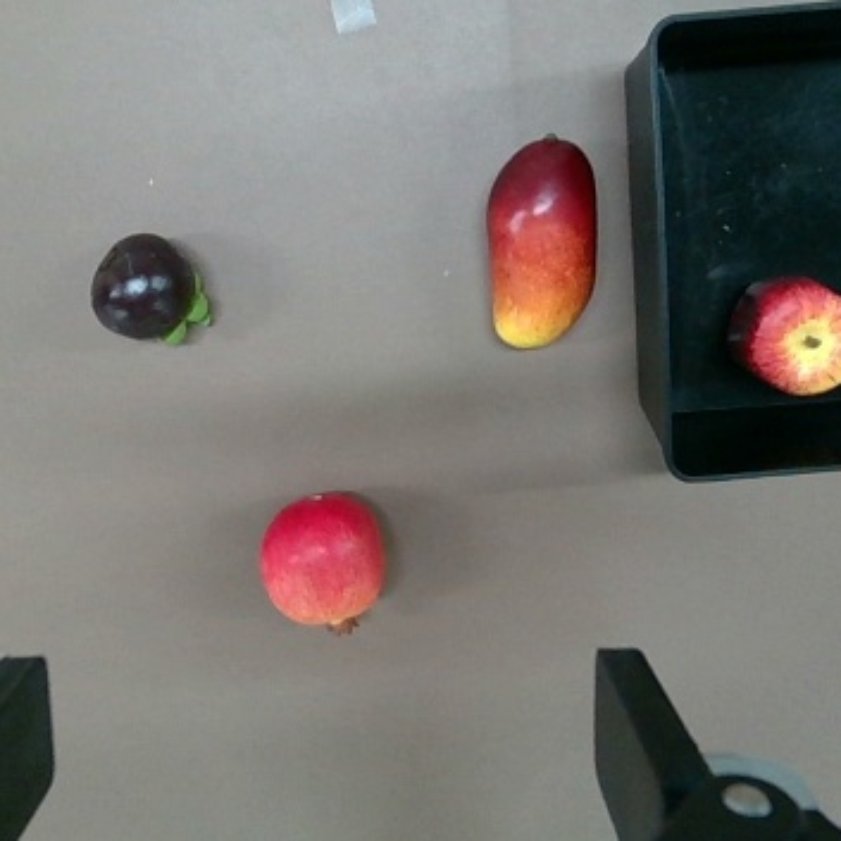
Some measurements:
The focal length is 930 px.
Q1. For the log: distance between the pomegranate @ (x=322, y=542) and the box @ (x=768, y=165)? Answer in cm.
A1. 34.9

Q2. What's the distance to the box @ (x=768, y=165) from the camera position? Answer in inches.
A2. 21.8

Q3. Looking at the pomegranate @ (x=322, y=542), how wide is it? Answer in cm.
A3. 7.4

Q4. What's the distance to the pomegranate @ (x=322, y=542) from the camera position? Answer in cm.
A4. 54.0

